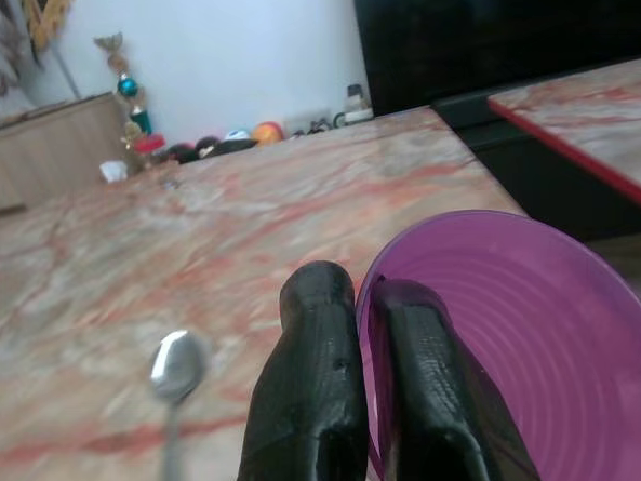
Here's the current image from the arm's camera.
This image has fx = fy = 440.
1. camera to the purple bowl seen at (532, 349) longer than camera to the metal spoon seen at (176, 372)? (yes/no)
no
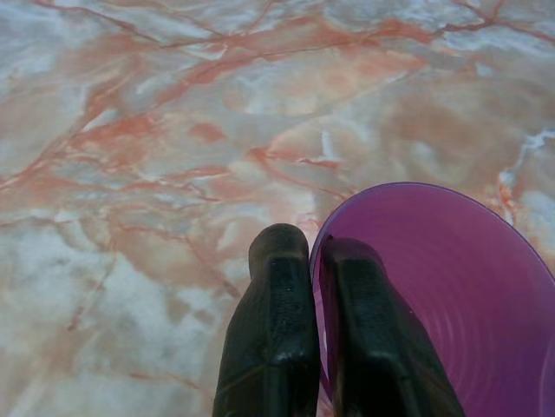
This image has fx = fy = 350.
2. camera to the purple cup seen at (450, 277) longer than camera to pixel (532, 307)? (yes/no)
yes
